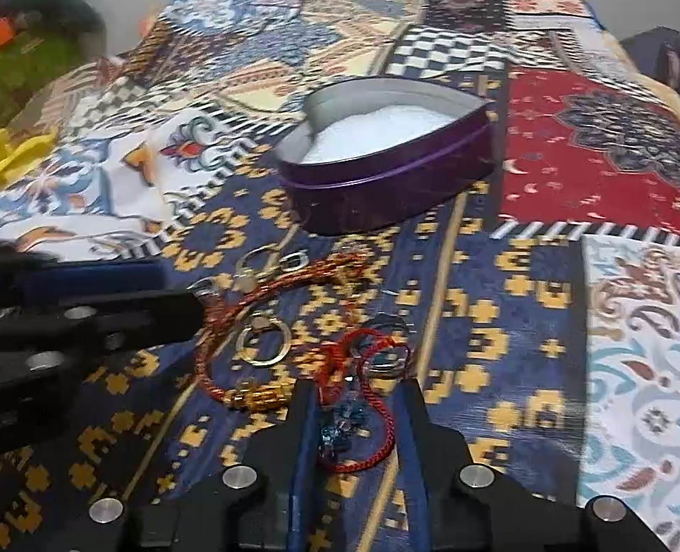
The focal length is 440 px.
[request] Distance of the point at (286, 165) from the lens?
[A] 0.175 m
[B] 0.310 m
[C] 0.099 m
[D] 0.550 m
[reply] [A]
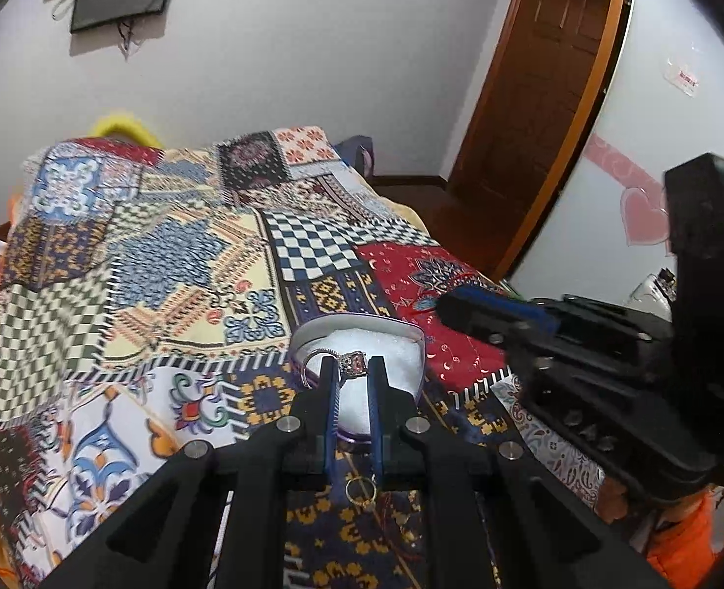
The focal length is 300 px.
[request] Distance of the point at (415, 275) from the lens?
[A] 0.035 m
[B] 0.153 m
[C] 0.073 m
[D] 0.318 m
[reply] [D]
